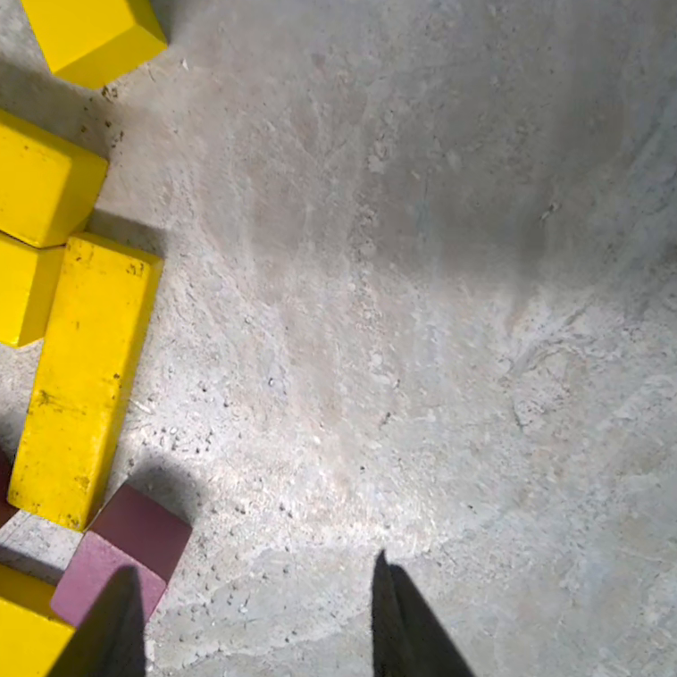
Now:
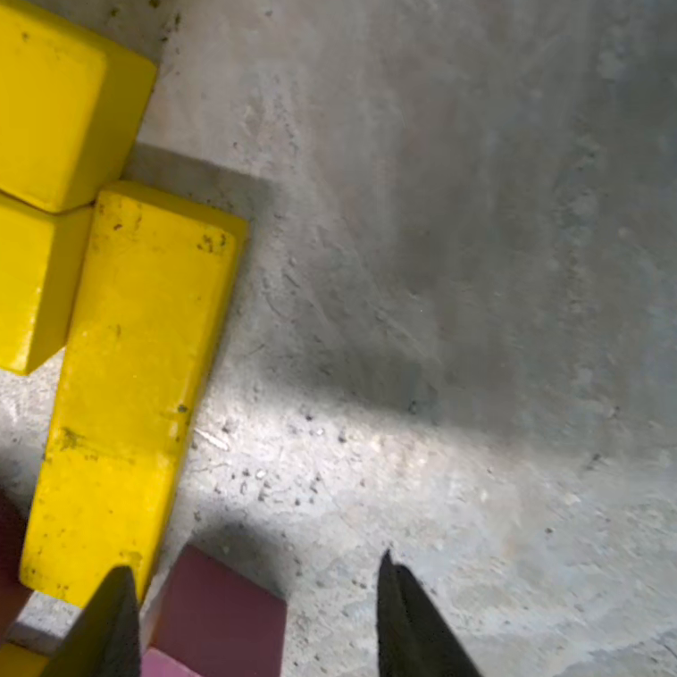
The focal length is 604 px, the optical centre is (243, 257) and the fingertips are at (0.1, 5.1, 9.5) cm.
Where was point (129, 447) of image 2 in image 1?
[82, 403]
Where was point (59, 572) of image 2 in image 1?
[33, 493]
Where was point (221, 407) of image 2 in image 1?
[147, 384]
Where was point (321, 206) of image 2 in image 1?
[208, 249]
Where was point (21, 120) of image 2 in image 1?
[22, 193]
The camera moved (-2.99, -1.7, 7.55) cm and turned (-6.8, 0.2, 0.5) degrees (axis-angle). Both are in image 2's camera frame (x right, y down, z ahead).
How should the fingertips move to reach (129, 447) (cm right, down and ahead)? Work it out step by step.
Match in image 1: (82, 403)
Lens distortion: small
Corrected for the turn = (82, 403) rotated by (6.8, -0.2, -0.5) degrees = (84, 330)
Disparity in y = 330 - 447 = -117 px
Pixels from centre = 330 - 257 = 73 px
Depth = (focal length · move down - pixels from centre · move ahead) / disparity = (604 · (-1.7) - 73 · 7.55) / (-117) = (-1026.8 - 551.15) / (-117) = -1577.95 / (-117) = 13.5 cm
Right of the camera ≈ -2.5 cm
Down from the camera ≈ 4.0 cm
Offset = (right, down, depth) - fingertips = (-2.5, 4.0, 13.5) - (0.1, 5.1, 9.5) = (-2.6, -1.1, 4.0) cm
Between the fingers? no
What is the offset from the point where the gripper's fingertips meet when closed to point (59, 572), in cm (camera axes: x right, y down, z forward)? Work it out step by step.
Match in image 1: (33, 493)
Lens distortion: small
Corrected for the turn = (33, 493) rotated by (6.8, -0.2, -0.5) degrees = (40, 416)
Disparity in y = 416 - 572 = -156 px
Pixels from centre = 416 - 257 = 159 px
Depth = (focal length · move down - pixels from centre · move ahead) / disparity = (604 · (-1.7) - 159 · 7.55) / (-156) = (-1026.8 - 1200.45) / (-156) = -2227.25 / (-156) = 14.3 cm
Right of the camera ≈ -4.4 cm
Down from the camera ≈ 7.0 cm
Offset = (right, down, depth) - fingertips = (-4.4, 7.0, 14.3) - (0.1, 5.1, 9.5) = (-4.5, 1.9, 4.8) cm
Between the fingers? no
